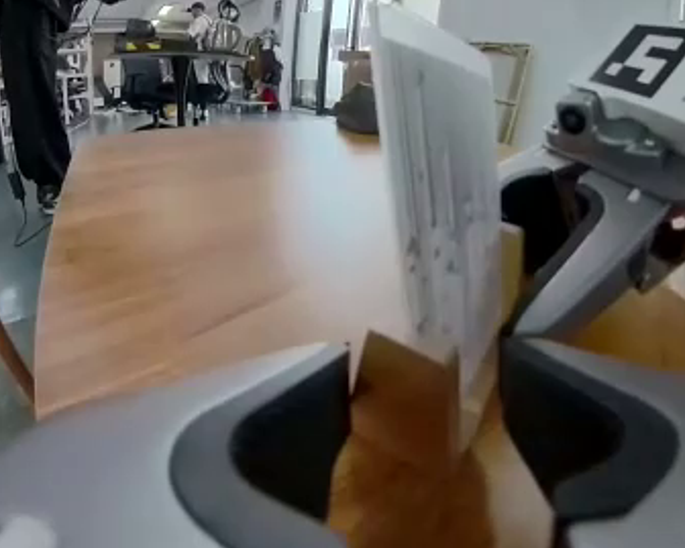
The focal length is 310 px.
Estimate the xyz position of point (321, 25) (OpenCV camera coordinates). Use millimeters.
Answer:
(-541, -3850, 3928)

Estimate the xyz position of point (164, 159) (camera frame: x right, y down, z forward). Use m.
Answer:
(-0.287, -0.162, 0.449)

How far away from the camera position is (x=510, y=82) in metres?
2.122

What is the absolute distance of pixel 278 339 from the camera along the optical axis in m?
0.170

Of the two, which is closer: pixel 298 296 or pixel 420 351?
pixel 420 351

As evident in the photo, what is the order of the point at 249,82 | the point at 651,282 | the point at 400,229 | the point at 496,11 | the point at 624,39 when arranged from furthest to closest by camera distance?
the point at 249,82 > the point at 496,11 > the point at 651,282 > the point at 624,39 > the point at 400,229

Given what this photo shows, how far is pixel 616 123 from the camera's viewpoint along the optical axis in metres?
0.104

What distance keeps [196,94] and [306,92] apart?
3138mm

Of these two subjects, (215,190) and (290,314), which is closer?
(290,314)

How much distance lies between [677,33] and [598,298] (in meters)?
0.145

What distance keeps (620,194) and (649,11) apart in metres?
3.051

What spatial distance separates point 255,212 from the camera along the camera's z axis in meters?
0.301

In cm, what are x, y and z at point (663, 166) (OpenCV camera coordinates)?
(14.6, -4.1, 8.7)

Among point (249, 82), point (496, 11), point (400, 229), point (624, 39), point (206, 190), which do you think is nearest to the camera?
point (400, 229)

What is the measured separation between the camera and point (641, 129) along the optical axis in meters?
0.092

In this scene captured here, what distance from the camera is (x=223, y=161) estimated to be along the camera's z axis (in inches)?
17.86

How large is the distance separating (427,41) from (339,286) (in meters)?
0.163

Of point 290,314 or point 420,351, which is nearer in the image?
point 420,351

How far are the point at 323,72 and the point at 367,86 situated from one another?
14.461ft

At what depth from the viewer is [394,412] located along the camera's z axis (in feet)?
0.335

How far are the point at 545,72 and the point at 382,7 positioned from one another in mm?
3021

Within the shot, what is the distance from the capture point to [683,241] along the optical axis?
0.100 metres

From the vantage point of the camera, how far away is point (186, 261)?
22.5cm
